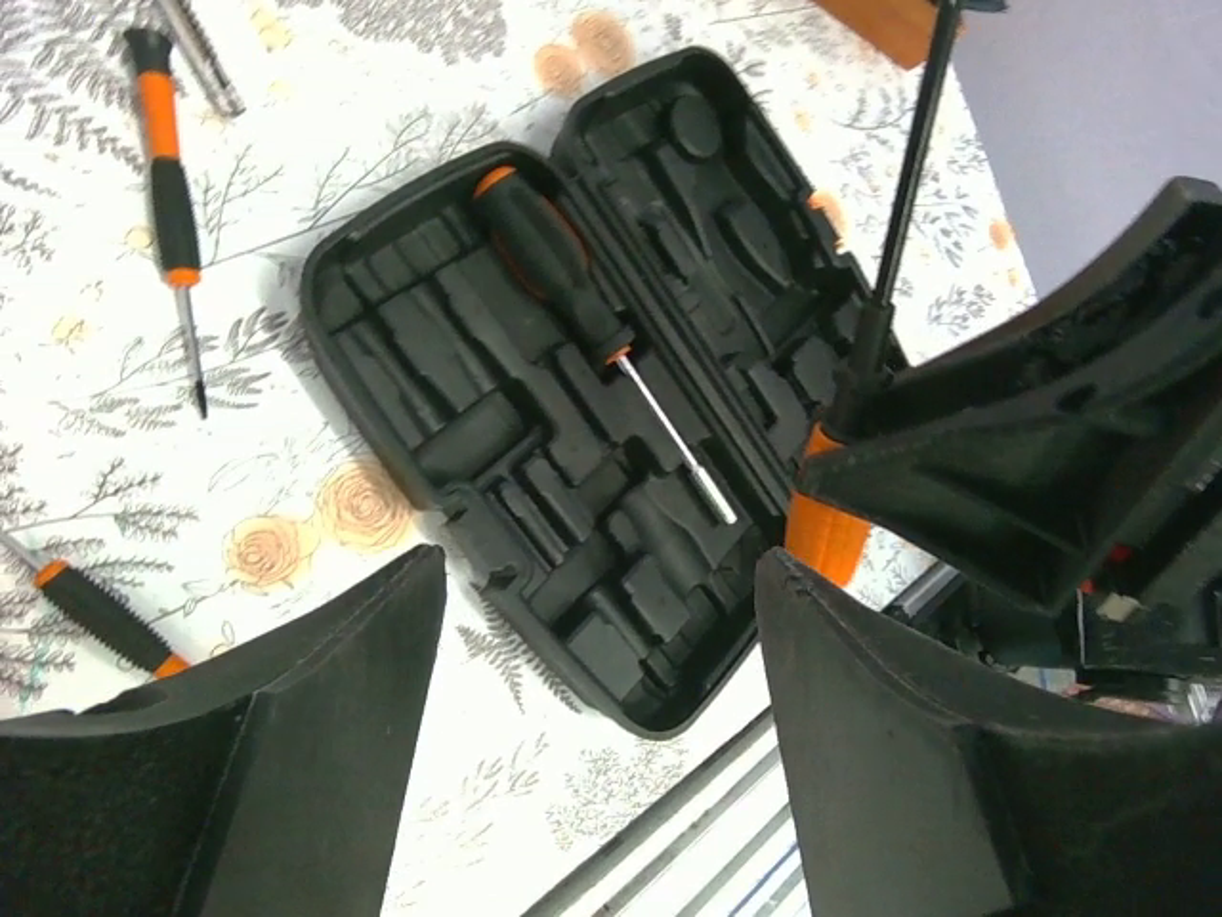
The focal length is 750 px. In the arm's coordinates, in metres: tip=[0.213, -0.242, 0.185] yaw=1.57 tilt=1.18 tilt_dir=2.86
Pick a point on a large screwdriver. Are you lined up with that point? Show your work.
Large screwdriver: at (86, 602)
Spot straight below the gripper: (359, 595)
Error right in the image ~ -0.088 m
Error up in the image ~ -0.005 m
Image right, in the arm's axes = (cos(yaw), sin(yaw)) = (cos(1.57), sin(1.57)) = (0.001, 1.000)
Image up, in the arm's axes = (-sin(yaw), cos(yaw)) = (-1.000, 0.001)
Move = error right * image right + error up * image up = -0.088 * (0.001, 1.000) + (-0.005) * (-1.000, 0.001) = (0.005, -0.088) m
Target = tip + move = (0.213, -0.242) + (0.005, -0.088) = (0.218, -0.330) m
Distance to move = sqrt(0.005**2 + (-0.088)**2) = 0.088 m
Lined up (within 0.02 m)? 0.088 >= 0.02, so no
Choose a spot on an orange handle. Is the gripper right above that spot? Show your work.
Orange handle: at (825, 535)
Spot straight below the gripper: (359, 595)
Error right in the image ~ 0.111 m
Error up in the image ~ 0.017 m
Image right, in the arm's axes = (cos(yaw), sin(yaw)) = (cos(1.57), sin(1.57)) = (0.001, 1.000)
Image up, in the arm's axes = (-sin(yaw), cos(yaw)) = (-1.000, 0.001)
Move = error right * image right + error up * image up = 0.111 * (0.001, 1.000) + 0.017 * (-1.000, 0.001) = (-0.017, 0.111) m
Target = tip + move = (0.213, -0.242) + (-0.017, 0.111) = (0.196, -0.131) m
Distance to move = sqrt((-0.017)**2 + 0.111**2) = 0.112 m
Lined up (within 0.02 m)? 0.112 >= 0.02, so no
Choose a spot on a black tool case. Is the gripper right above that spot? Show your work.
Black tool case: at (583, 526)
Spot straight below the gripper: (359, 595)
Error right in the image ~ 0.085 m
Error up in the image ~ 0.031 m
Image right, in the arm's axes = (cos(yaw), sin(yaw)) = (cos(1.57), sin(1.57)) = (0.001, 1.000)
Image up, in the arm's axes = (-sin(yaw), cos(yaw)) = (-1.000, 0.001)
Move = error right * image right + error up * image up = 0.085 * (0.001, 1.000) + 0.031 * (-1.000, 0.001) = (-0.031, 0.085) m
Target = tip + move = (0.213, -0.242) + (-0.031, 0.085) = (0.182, -0.157) m
Distance to move = sqrt((-0.031)**2 + 0.085**2) = 0.090 m
Lined up (within 0.02 m)? 0.090 >= 0.02, so no
